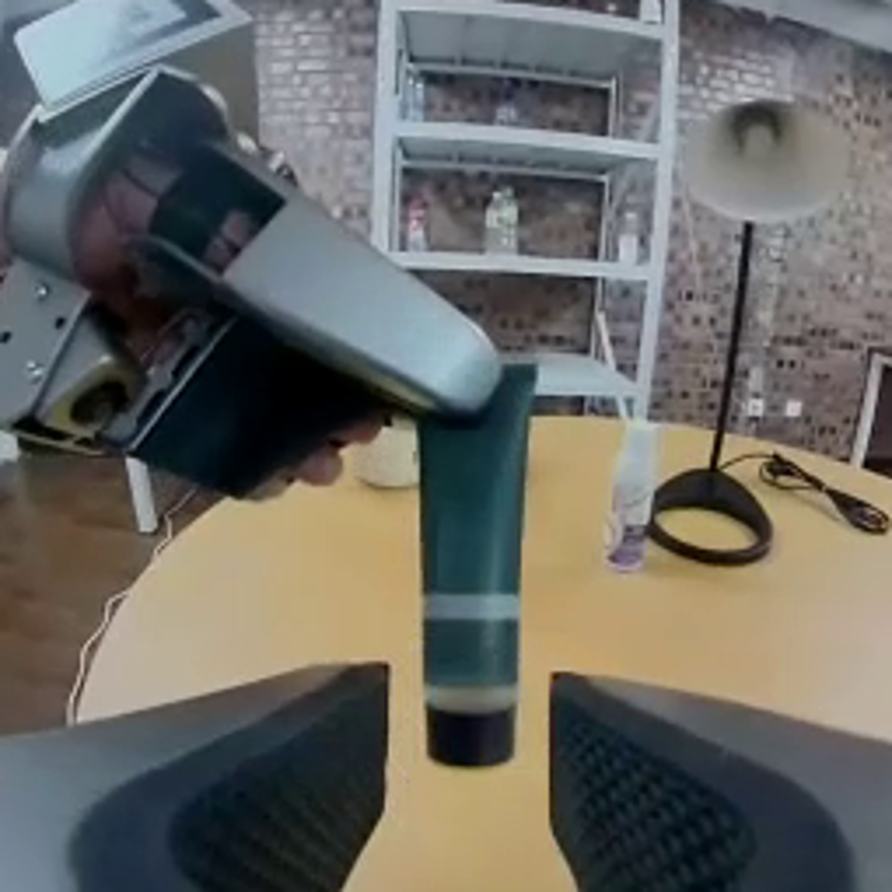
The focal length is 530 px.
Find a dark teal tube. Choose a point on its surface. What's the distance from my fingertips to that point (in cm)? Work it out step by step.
Where the fingertips would meet: at (448, 660), depth ≈ 10.7 cm
Dark teal tube: at (470, 550), depth ≈ 13.2 cm
Forward = object depth - fingertip depth = 13.2 - 10.7 = 2.5 cm
Right of the fingertips ≈ 0.4 cm
Down from the fingertips ≈ -1.8 cm
Distance = sqrt(forward^2 + right^2 + down^2) = sqrt(2.5^2 + 0.4^2 + (-1.8)^2) = 3.1 cm
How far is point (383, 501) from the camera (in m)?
0.60
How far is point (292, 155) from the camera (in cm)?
218.3
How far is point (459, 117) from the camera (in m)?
2.16
